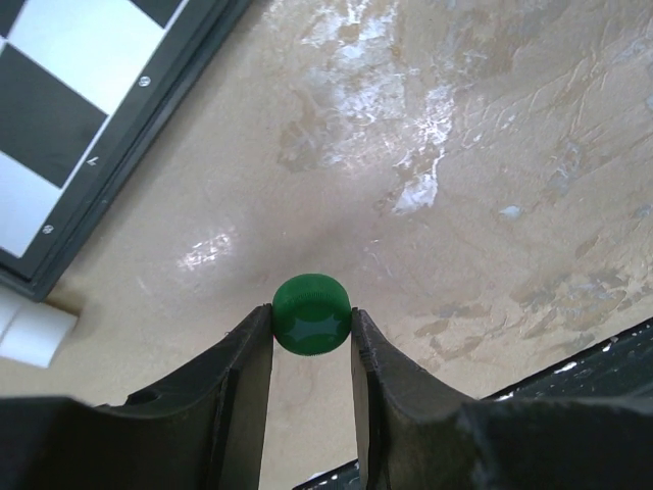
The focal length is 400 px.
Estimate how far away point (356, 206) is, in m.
0.183
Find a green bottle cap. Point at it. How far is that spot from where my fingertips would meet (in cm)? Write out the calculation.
Where the fingertips would meet: pixel (310, 314), depth ≈ 14.8 cm
Green bottle cap: pixel (311, 310), depth ≈ 13.9 cm
Ahead = object depth - fingertip depth = 13.9 - 14.8 = -0.9 cm
Right of the fingertips ≈ 0.1 cm
Down from the fingertips ≈ -0.3 cm
Total distance = √(ahead² + right² + down²) = √((-0.9)² + 0.1² + (-0.3)²) = 1.0 cm
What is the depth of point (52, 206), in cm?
15.1
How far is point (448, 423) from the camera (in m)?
0.033
